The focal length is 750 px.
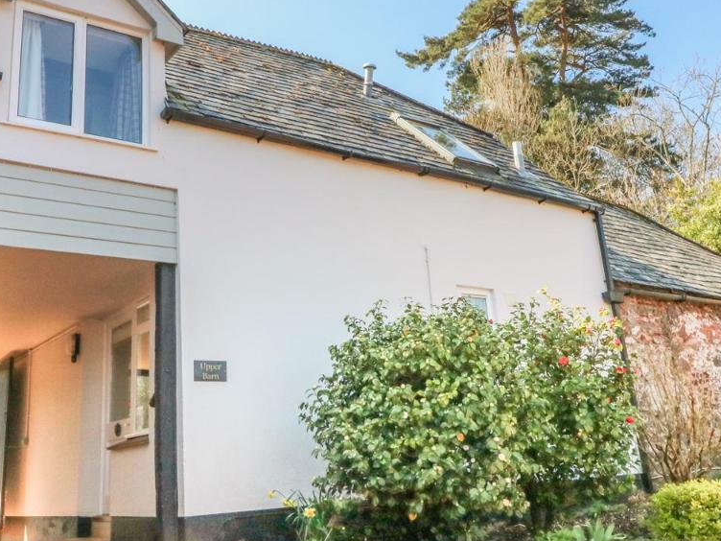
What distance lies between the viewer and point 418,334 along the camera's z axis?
313 inches

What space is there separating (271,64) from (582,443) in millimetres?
8320

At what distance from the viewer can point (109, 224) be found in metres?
7.73

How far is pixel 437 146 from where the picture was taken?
39.1ft

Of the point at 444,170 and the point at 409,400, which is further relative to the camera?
the point at 444,170

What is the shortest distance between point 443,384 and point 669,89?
2482cm

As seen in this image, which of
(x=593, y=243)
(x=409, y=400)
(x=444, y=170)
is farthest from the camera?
(x=593, y=243)

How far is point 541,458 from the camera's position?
8.16 metres

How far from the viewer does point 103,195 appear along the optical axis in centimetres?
775

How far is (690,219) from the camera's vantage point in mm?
22639

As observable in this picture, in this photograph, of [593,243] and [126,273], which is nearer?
[126,273]

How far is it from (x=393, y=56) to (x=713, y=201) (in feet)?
52.6

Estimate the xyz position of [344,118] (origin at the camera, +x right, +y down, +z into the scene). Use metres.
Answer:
(-0.25, -2.37, 11.55)

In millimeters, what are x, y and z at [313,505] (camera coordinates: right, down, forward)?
(-498, 2442, 8060)

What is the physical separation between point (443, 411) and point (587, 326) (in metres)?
2.61

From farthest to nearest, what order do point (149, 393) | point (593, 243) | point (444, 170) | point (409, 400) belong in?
point (593, 243) > point (444, 170) > point (149, 393) > point (409, 400)

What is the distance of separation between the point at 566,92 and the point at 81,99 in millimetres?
25159

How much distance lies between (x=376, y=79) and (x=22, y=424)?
9148 mm

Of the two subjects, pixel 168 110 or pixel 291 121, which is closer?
pixel 168 110

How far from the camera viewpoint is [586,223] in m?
13.0

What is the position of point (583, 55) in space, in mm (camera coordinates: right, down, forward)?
(9013, -8749, 30577)

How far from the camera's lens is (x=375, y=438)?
7.33 meters

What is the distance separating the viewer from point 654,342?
1357cm
